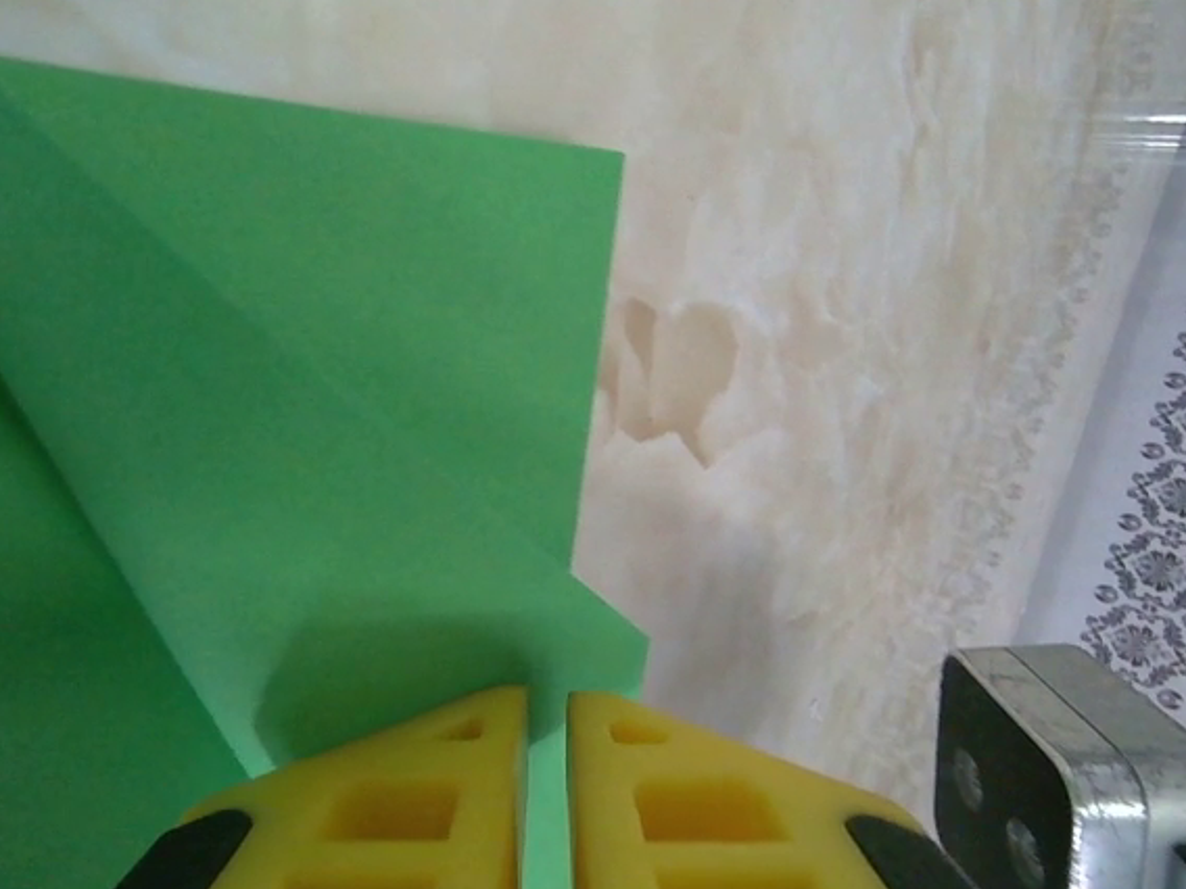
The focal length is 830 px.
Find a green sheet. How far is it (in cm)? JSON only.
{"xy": [289, 339], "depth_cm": 8.0}
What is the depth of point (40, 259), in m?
0.061
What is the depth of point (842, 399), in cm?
20.4
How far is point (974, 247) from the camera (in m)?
0.262
